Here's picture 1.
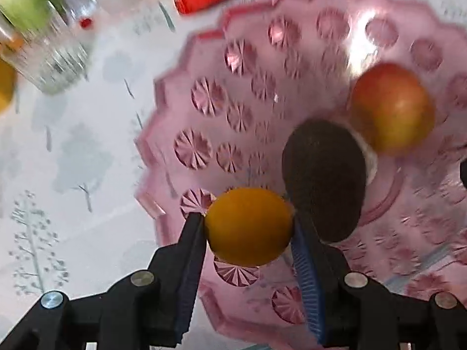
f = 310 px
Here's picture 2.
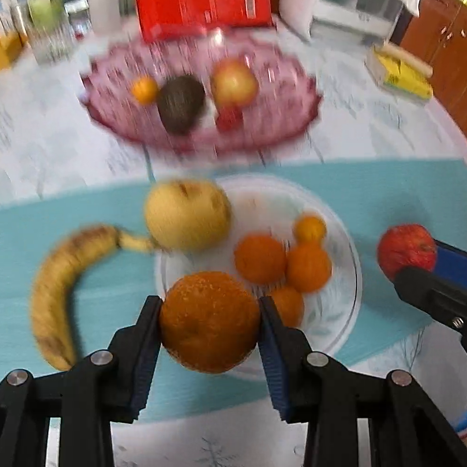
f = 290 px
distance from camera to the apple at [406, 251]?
about 111 mm
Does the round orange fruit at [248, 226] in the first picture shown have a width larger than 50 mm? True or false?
false
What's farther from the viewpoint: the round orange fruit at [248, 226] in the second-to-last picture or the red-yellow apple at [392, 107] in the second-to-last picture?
the red-yellow apple
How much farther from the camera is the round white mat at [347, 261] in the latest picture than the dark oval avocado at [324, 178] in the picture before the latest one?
91 mm
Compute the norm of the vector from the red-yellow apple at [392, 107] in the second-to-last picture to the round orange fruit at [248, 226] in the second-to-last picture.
about 132 mm
